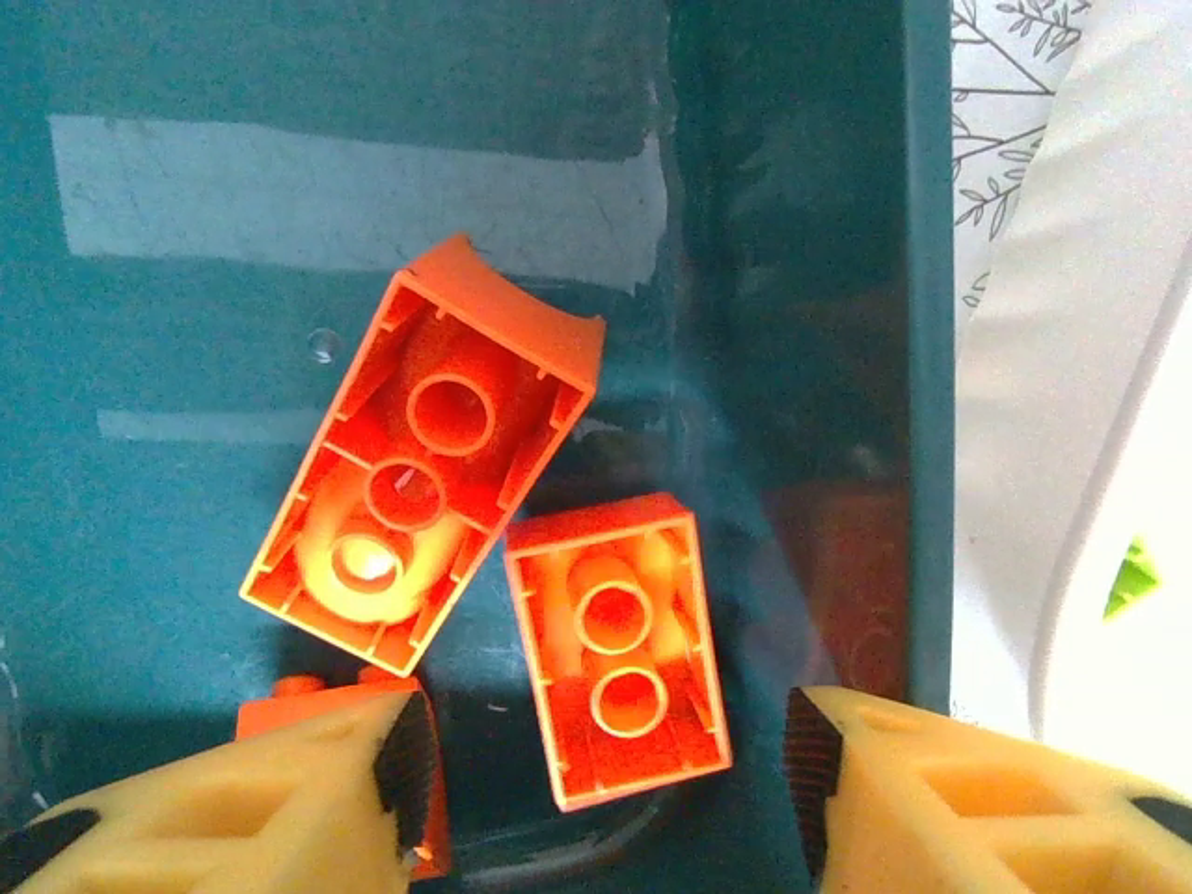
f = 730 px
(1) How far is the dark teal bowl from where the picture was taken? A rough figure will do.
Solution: 105 millimetres
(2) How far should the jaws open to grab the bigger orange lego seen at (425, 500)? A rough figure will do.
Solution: 31 millimetres
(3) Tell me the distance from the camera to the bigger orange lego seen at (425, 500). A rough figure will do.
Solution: 117 millimetres
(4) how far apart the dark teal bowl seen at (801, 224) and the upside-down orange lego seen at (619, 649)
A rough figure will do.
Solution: 75 millimetres
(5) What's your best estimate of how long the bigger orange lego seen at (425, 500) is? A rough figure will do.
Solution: 68 millimetres
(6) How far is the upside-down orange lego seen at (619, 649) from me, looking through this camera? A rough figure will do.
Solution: 126 millimetres
